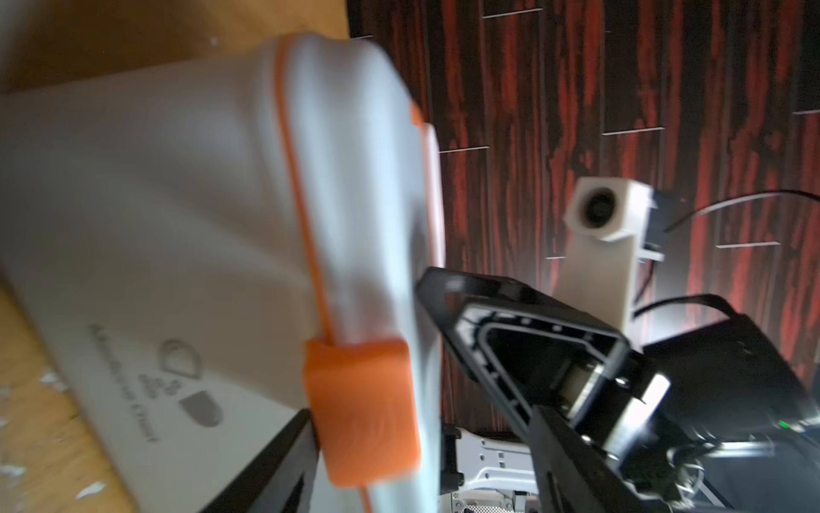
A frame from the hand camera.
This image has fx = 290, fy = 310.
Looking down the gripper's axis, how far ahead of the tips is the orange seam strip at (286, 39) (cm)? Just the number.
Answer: 3.1
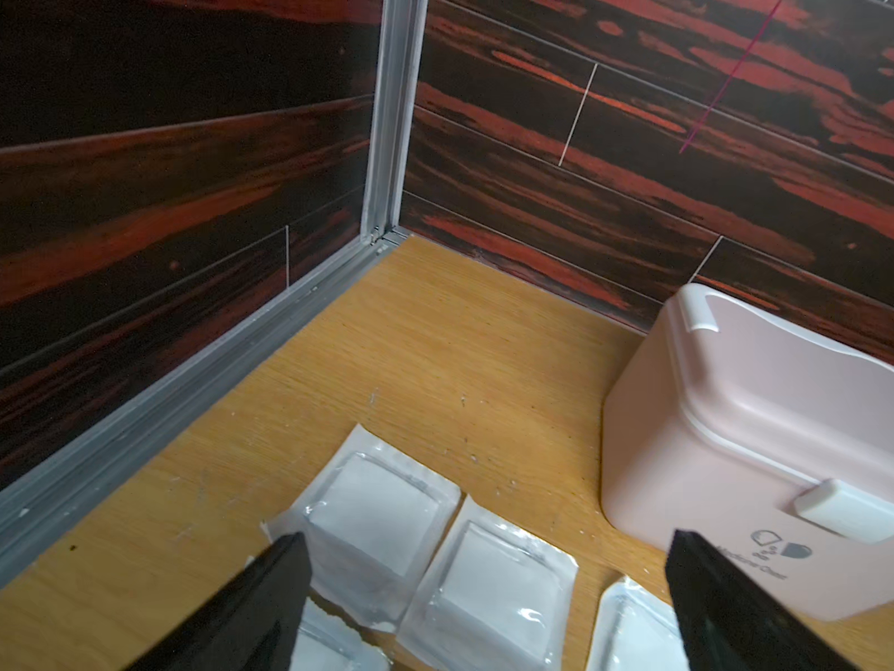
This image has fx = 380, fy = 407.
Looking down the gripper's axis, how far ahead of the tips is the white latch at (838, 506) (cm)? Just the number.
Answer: 9.1
